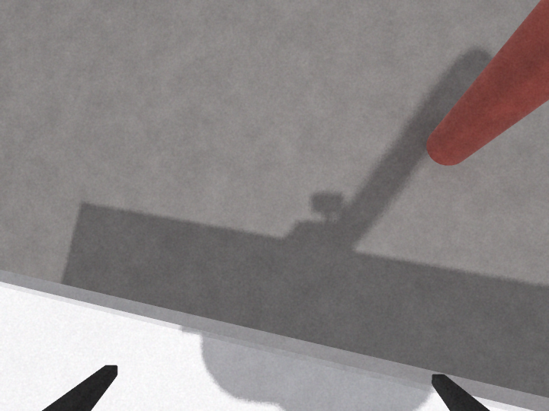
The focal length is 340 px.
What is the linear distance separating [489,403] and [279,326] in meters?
0.646

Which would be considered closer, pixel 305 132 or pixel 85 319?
pixel 85 319

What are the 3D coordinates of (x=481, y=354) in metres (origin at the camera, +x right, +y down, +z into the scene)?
(0.415, 0.299, 0.691)

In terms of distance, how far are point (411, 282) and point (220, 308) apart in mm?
424

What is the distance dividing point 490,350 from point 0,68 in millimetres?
1432

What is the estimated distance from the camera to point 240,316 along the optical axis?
781 millimetres

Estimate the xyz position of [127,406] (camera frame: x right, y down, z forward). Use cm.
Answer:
(-7.4, 10.1, 17.4)

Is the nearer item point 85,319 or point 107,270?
point 85,319

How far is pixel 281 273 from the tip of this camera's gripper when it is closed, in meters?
0.680

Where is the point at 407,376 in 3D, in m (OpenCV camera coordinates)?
(0.062, 0.080, 0.162)

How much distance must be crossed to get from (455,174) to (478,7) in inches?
15.61

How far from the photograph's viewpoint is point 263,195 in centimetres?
81.1

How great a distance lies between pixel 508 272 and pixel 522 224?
4.04 inches

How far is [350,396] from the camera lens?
0.516ft

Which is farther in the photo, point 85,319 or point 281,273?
point 281,273

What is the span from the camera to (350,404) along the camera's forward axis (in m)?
0.157

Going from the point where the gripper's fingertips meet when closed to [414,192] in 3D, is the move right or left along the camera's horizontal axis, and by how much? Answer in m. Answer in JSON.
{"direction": "right", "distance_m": 0.307}

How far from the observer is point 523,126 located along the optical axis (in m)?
0.737

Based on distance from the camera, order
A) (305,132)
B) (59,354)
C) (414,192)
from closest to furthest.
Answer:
(59,354) < (414,192) < (305,132)

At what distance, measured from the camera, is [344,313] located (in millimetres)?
745

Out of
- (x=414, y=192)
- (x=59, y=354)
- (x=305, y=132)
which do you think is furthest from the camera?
(x=305, y=132)

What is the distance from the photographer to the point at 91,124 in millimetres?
915

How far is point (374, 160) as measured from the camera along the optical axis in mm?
779

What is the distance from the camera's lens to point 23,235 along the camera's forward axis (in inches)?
35.54

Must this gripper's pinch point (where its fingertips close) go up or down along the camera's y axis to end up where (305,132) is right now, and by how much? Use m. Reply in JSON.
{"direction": "up", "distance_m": 0.224}

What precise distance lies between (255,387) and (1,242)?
1031 millimetres

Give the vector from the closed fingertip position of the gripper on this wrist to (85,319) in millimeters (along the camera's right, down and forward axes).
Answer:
(-101, 9, 78)
